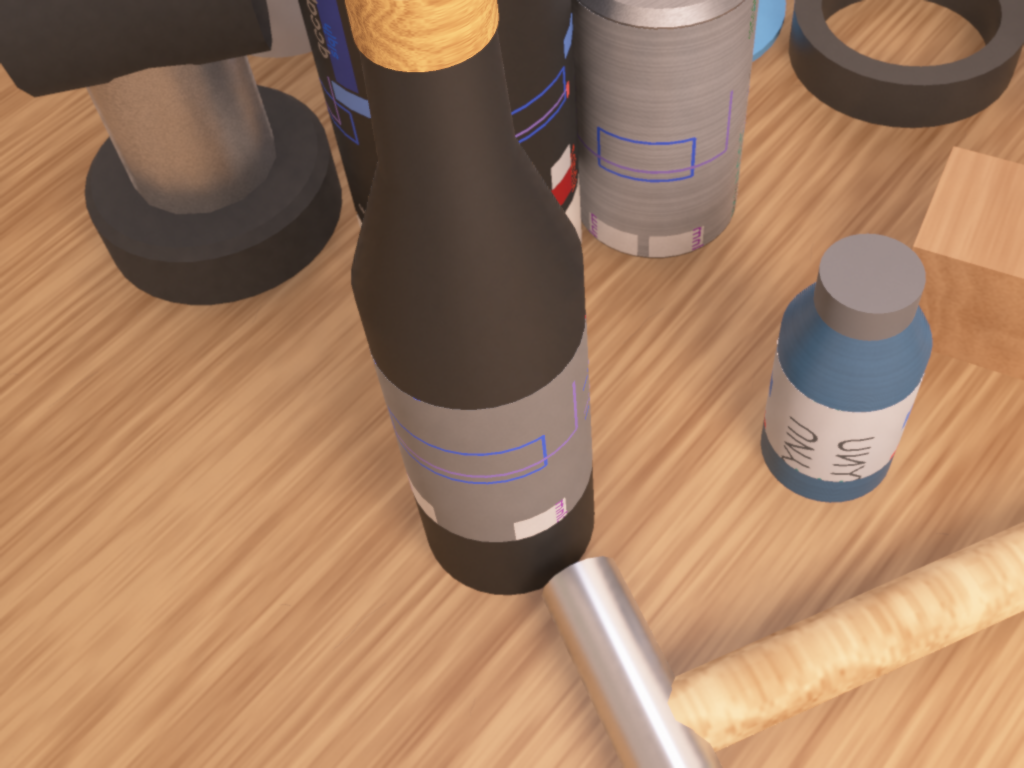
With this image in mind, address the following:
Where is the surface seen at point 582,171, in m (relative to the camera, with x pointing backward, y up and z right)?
(-0.460, 0.083, 0.027)

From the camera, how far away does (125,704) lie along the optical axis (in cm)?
39.0

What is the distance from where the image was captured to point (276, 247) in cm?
46.6

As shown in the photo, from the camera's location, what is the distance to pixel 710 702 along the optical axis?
0.35 metres

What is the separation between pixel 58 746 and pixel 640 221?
0.28 meters

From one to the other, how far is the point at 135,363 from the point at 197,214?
0.06 m

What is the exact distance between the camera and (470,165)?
0.26m

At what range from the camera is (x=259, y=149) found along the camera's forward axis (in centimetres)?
46.3

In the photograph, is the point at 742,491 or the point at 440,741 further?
the point at 742,491

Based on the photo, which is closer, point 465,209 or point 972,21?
point 465,209

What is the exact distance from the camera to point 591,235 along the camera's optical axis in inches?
19.23

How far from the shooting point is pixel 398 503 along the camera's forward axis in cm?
42.4

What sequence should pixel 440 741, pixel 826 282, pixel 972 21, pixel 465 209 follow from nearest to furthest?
pixel 465 209
pixel 826 282
pixel 440 741
pixel 972 21

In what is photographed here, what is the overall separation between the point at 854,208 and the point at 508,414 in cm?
23.9

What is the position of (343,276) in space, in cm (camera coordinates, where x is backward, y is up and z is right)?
(-48.6, 4.4, -6.9)

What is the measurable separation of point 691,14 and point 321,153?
0.17 m

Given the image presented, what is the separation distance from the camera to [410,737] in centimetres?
37.6
